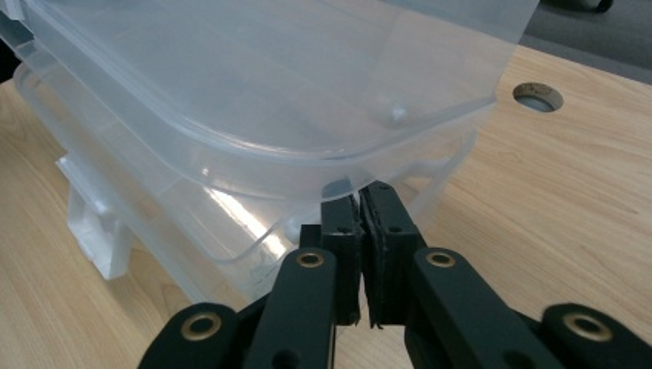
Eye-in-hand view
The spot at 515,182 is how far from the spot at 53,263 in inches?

That's roughly 15.9 inches.

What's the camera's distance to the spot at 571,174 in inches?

It's roughly 11.7 inches from the lens.

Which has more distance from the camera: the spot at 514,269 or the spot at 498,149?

The spot at 498,149 is deeper.

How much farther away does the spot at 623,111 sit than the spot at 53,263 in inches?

Looks like 2.4 inches.

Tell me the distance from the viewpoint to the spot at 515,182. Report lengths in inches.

Estimated at 11.6 inches.

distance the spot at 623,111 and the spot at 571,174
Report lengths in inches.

About 4.5 inches apart.

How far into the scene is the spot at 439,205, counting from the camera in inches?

Depth: 11.2 inches.

